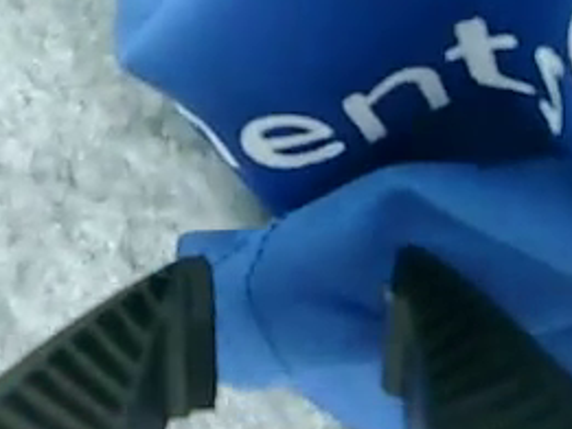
true distance the surface at 86,427 to the surface at 154,165 - 8cm
the surface at 136,145–the surface at 296,296 distance - 4cm
sensor-to-surface at 154,165 distance - 17cm
the surface at 296,296 depth (from camera) - 15cm
less depth (the surface at 86,427 vs the surface at 174,397) - the surface at 86,427
lens-to-surface at 44,31 distance - 16cm
the surface at 136,145 z distance from camera - 17cm
real distance the surface at 44,31 to the surface at 174,397 - 7cm
